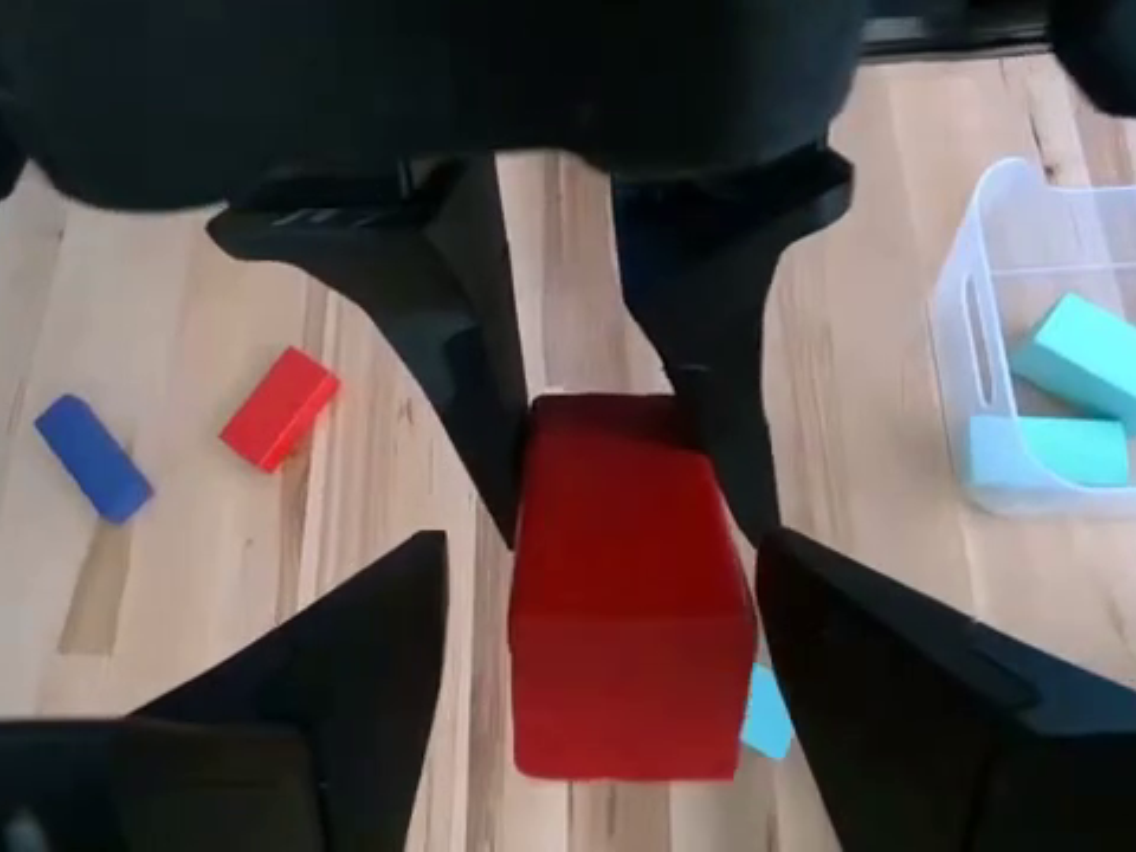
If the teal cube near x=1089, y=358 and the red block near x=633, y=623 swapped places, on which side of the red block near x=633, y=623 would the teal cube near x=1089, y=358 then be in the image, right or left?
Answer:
left
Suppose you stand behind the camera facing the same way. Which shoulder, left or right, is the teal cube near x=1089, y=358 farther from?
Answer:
left
